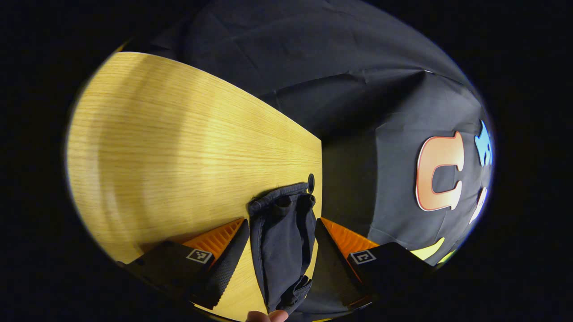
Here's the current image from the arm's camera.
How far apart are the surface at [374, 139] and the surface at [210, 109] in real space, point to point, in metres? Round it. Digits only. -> 0.42
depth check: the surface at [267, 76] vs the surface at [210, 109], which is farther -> surface at [267, 76]
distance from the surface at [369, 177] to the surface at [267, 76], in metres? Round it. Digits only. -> 0.48
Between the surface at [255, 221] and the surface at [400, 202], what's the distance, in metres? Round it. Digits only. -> 0.42
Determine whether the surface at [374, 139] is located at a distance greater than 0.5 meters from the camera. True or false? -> False
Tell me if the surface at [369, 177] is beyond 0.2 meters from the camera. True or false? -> True
